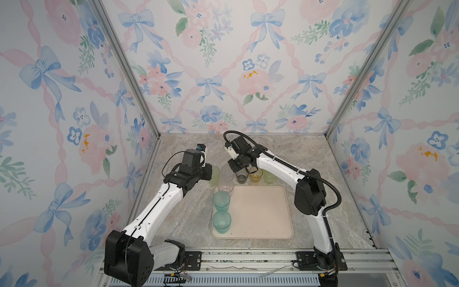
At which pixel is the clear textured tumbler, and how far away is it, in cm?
(227, 185), 95.6 cm
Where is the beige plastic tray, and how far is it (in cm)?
(263, 212), 89.0 cm
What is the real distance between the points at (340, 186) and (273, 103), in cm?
61.2
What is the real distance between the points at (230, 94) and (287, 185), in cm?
62.3
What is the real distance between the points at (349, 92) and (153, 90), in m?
1.124
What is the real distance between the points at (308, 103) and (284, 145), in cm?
29.9
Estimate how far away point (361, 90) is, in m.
0.976
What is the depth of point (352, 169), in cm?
103.9
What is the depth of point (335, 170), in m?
1.064
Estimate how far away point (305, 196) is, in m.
0.534
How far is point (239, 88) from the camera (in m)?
1.029
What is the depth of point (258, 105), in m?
1.115
